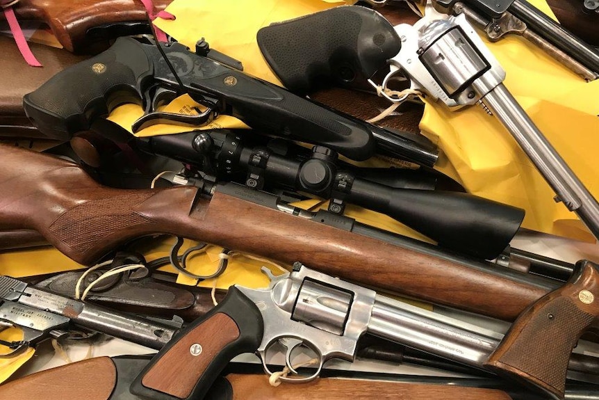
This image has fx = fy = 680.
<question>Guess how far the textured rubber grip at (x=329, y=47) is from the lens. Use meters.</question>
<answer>Looks like 0.512 m.</answer>
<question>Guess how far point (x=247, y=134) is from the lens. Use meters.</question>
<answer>Looks like 0.541 m.</answer>
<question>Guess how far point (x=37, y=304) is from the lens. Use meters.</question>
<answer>Looks like 0.505 m.</answer>
